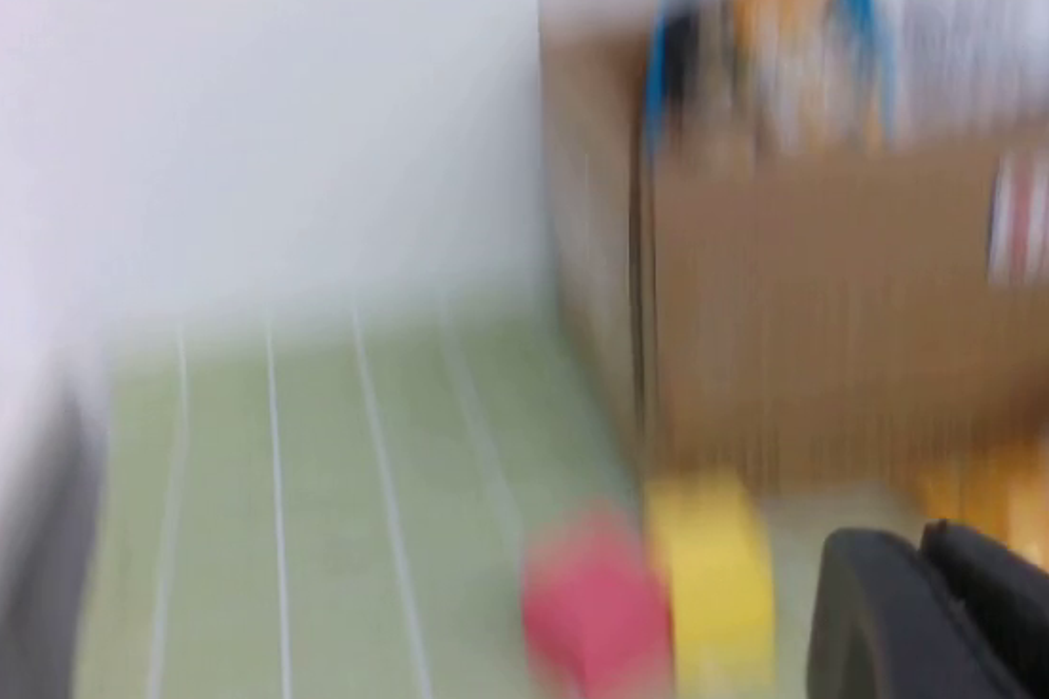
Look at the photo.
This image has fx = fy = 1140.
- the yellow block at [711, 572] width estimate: 4 cm
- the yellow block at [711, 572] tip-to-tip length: 9 cm
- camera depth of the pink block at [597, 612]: 39 cm
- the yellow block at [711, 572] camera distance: 41 cm
